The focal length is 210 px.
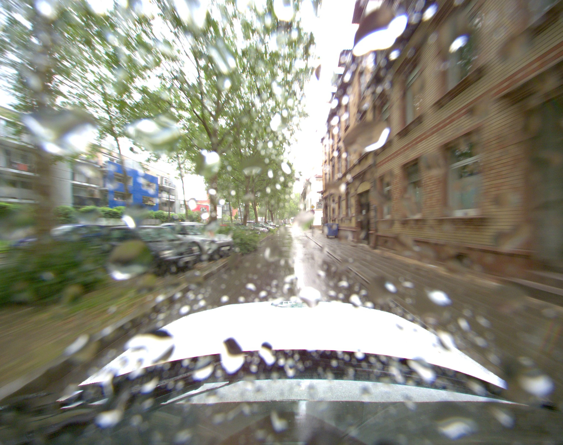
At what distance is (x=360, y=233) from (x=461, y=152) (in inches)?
313

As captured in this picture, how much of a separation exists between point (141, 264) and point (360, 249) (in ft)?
30.0

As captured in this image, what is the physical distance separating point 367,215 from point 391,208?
14.9 ft

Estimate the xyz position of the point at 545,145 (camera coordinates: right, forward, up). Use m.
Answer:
(4.92, 3.98, 1.42)

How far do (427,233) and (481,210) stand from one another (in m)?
2.02

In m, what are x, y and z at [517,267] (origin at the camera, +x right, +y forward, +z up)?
(4.55, 4.13, -0.89)

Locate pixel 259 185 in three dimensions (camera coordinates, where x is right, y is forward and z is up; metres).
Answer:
(-4.28, 35.23, 5.90)

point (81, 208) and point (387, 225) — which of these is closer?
point (387, 225)

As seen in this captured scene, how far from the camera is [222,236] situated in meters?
9.15

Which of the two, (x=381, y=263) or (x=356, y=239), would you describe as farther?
(x=356, y=239)

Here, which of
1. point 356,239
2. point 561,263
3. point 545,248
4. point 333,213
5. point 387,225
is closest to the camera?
point 561,263

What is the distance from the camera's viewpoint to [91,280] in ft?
15.1

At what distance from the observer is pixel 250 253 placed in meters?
10.8

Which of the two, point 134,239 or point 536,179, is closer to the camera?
point 536,179

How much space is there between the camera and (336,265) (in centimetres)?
751

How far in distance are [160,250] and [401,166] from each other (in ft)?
29.6

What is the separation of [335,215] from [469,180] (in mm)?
14856

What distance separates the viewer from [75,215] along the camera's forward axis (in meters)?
22.3

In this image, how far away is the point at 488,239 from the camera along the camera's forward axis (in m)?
4.72

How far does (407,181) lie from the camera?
8.19 meters

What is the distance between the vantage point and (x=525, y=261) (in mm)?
3999

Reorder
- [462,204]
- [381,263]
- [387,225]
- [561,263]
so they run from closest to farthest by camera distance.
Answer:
[561,263] → [462,204] → [381,263] → [387,225]

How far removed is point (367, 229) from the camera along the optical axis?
1353 cm
